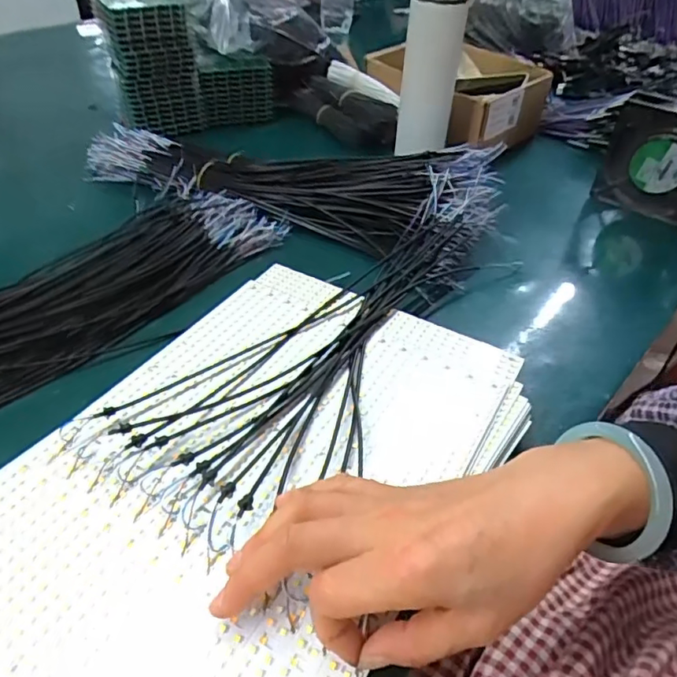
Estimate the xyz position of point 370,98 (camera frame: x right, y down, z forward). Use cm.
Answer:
(4.6, -34.8, 79.7)

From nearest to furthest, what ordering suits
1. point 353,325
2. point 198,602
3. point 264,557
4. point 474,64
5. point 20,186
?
1. point 264,557
2. point 198,602
3. point 353,325
4. point 20,186
5. point 474,64

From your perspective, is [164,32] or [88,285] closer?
[88,285]

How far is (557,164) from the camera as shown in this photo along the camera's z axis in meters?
0.766

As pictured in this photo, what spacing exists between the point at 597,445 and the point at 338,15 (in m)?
1.372

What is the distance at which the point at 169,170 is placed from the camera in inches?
25.68

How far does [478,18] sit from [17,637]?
1.211 meters

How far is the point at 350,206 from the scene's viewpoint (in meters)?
0.590

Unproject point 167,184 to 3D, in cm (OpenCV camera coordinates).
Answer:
(-20.1, -18.1, 64.4)

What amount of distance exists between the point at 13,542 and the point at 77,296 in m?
0.212

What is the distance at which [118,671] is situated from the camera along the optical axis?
0.831 feet

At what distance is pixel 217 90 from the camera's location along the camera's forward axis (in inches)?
31.44

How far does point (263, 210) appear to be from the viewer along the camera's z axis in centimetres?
61.0

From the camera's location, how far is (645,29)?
1.121 metres

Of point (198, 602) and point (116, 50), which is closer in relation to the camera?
point (198, 602)

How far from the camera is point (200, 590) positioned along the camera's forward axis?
28.1 centimetres

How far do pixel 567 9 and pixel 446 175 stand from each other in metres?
0.780

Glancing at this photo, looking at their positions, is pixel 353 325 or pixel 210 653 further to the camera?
pixel 353 325

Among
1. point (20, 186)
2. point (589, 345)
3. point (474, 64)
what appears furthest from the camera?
point (474, 64)

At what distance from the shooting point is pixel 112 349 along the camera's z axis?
0.444m

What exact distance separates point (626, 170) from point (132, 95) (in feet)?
2.104

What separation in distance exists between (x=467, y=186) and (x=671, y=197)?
0.265 m

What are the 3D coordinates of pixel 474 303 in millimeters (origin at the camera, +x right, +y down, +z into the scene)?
(130, -34, 526)
